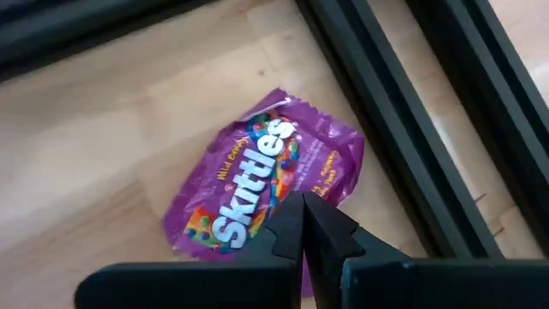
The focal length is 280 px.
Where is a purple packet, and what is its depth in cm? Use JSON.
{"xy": [285, 150], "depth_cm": 12.5}
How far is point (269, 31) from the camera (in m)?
0.137
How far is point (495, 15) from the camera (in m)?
0.136
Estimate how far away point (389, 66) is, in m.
0.125
